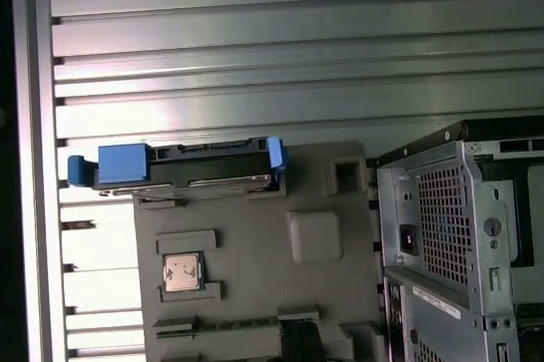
Switching sharp focus from the processor chip at 182,273 to the disk, should the focus distance move nearer or farther? Answer: Nearer.
Discarding the one that sits higher in the picture, which of the processor chip at 182,273 or the disk is kept? Answer: The processor chip.
Someone ordered these by distance from the lens, farthest first: the processor chip at 182,273, then the disk. Is that correct or wrong? Answer: Correct.
